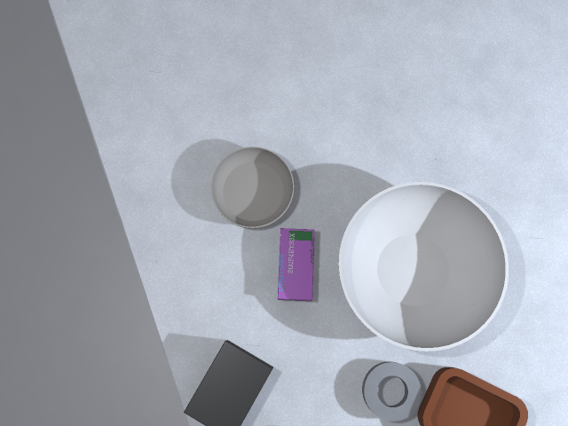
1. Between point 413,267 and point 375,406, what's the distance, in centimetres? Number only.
15.3
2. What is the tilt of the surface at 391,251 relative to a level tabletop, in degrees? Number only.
0
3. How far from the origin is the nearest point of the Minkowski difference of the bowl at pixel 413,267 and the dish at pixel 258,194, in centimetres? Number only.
7.1
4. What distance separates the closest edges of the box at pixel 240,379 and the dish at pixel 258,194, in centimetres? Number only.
12.1
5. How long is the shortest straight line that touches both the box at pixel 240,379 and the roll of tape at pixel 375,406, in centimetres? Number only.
9.7
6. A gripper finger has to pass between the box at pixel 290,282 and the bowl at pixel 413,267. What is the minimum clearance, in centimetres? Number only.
3.3
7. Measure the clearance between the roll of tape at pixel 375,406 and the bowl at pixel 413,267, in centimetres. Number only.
2.6
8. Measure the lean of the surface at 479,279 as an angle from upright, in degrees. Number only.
45
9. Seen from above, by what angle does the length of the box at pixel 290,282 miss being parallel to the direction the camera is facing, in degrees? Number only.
3
